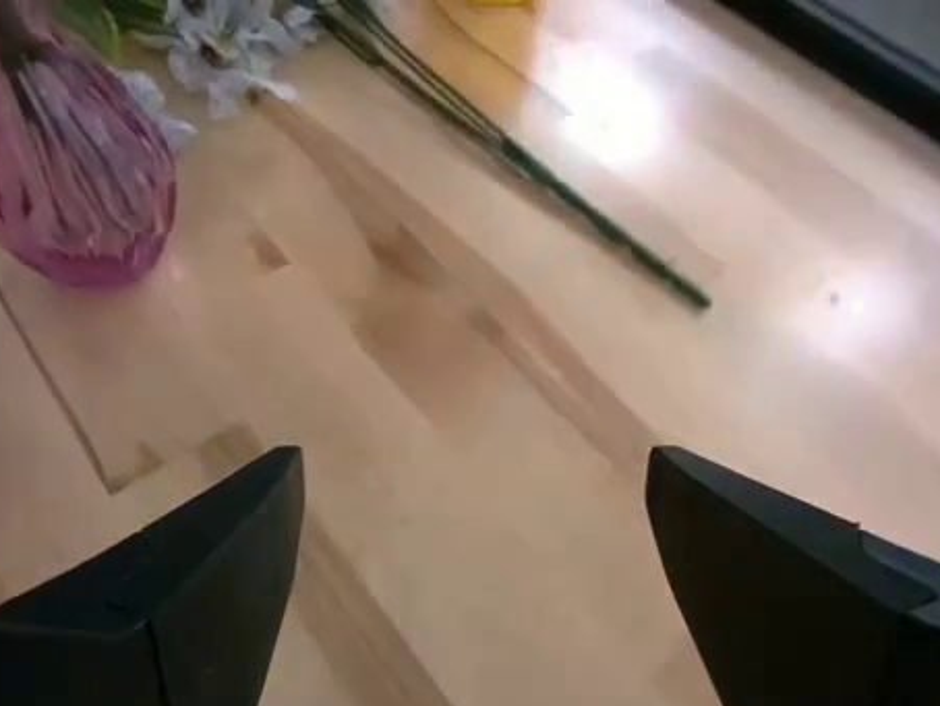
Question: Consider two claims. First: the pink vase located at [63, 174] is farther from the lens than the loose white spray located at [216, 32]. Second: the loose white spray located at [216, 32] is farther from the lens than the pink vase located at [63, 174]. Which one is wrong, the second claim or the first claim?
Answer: the first claim

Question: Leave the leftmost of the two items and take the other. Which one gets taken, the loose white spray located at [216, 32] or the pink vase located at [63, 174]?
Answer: the loose white spray

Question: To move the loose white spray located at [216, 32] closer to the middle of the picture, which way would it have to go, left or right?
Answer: right

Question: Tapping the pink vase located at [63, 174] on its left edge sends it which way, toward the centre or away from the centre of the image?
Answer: toward the centre

